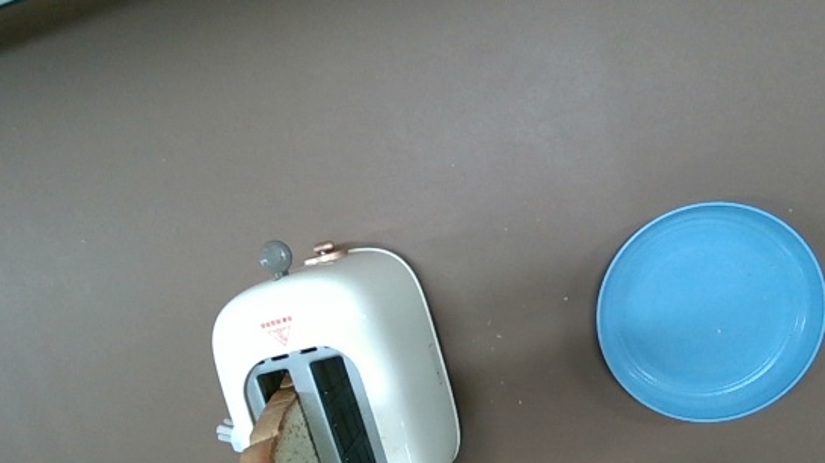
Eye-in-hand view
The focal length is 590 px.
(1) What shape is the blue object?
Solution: The blue object is round.
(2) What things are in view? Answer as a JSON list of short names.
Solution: ["toaster", "slice of bread", "plate"]
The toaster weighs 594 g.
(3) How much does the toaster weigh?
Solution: The toaster weighs 594 g.
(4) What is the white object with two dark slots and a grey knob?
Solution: It is a toaster.
(5) I need the width of the blue plate at (712, 310). Answer in cm. Tell me briefly.
Solution: I'd say 20.0 cm.
